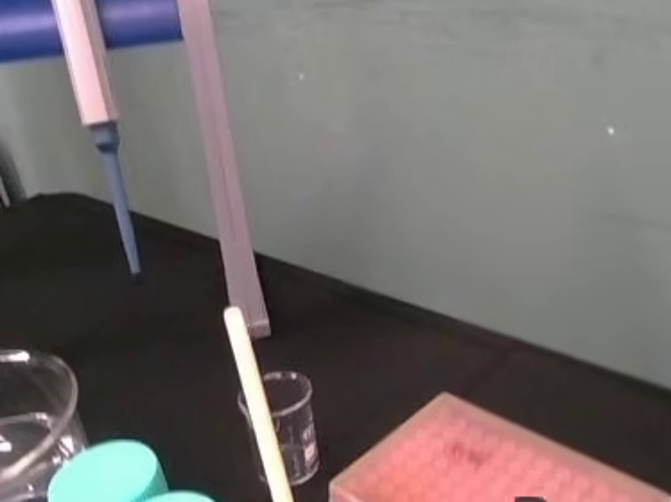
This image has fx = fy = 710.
Q1. Do you think the spot at x=183, y=359 or the spot at x=278, y=429 is closer to the camera?
A1. The spot at x=278, y=429.

Q2. Find the distance between the spot at x=573, y=207 and the camera.
A2. Approx. 28.2 inches.

Q3. Estimate depth: the spot at x=515, y=450.
A3. Approx. 12.0 inches.

Q4. camera to the spot at x=51, y=69 distance pls
A4. Approx. 53.6 inches.

